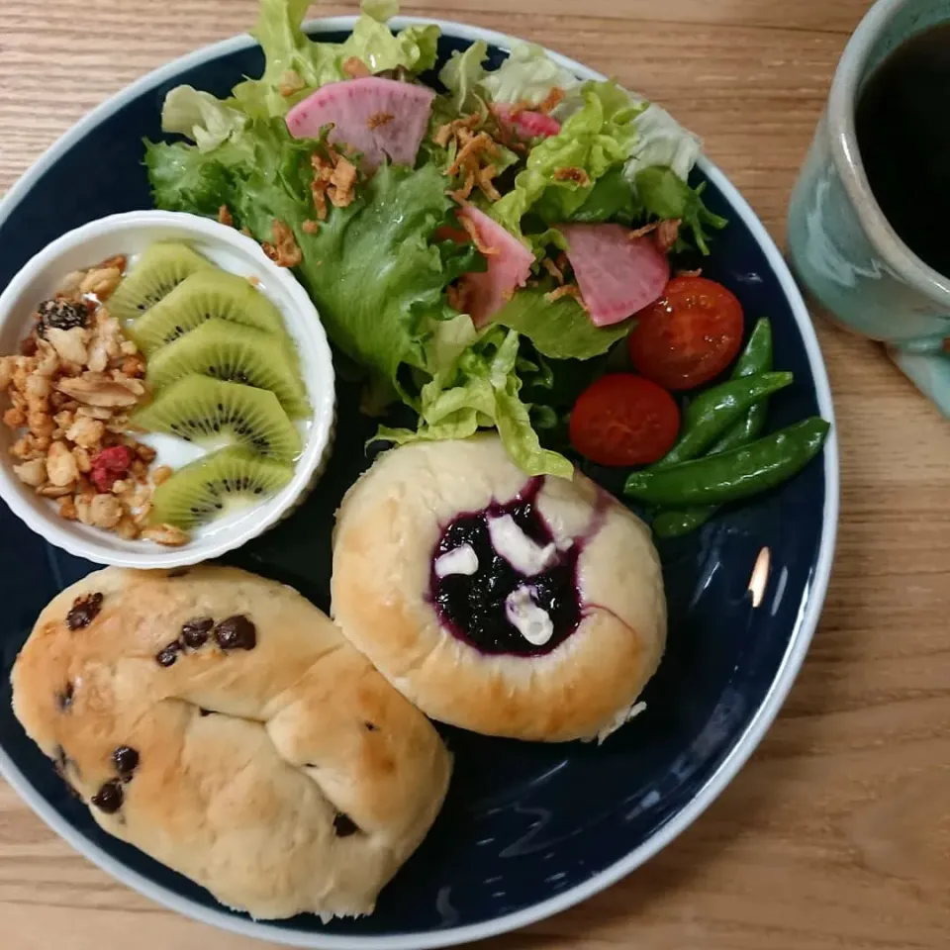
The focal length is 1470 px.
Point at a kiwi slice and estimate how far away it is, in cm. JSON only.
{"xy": [221, 416], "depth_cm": 40.7}
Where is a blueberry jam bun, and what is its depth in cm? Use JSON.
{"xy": [498, 593], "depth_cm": 39.1}
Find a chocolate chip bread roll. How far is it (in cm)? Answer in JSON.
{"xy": [232, 736], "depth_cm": 38.9}
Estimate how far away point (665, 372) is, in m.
0.423
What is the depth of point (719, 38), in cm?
44.7
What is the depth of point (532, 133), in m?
0.417
